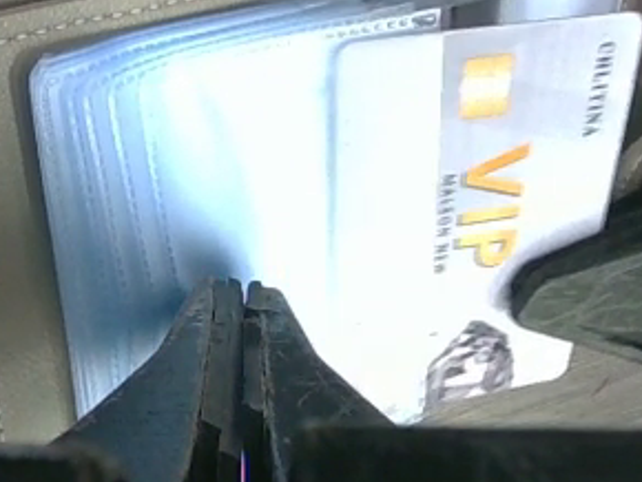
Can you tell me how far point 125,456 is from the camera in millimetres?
76

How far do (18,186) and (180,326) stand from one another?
3.1 centimetres

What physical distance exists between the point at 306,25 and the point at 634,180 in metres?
0.083

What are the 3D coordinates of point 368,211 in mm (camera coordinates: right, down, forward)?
(8, -5, 155)

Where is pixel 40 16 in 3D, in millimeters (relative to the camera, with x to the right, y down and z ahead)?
(-39, -31, 116)

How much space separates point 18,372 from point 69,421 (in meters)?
0.016

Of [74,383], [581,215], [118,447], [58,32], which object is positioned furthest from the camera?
[581,215]

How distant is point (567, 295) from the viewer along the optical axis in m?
0.171

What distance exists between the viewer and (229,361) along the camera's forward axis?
0.348ft

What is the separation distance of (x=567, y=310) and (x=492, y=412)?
3.30 inches

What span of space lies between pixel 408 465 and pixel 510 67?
12.3 cm

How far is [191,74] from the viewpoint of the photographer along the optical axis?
5.10 inches

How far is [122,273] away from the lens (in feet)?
0.454

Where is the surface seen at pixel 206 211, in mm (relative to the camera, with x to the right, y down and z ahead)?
(-19, -5, 141)

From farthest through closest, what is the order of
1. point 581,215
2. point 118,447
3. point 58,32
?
point 581,215 > point 58,32 > point 118,447

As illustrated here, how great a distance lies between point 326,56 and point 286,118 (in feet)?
0.039

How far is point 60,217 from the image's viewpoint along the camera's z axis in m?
0.128

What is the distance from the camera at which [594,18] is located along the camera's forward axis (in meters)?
0.147

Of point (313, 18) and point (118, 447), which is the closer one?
point (118, 447)

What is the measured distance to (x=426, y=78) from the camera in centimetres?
14.5

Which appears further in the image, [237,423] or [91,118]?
[91,118]

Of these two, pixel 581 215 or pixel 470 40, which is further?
pixel 581 215

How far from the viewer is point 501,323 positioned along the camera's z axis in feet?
0.594
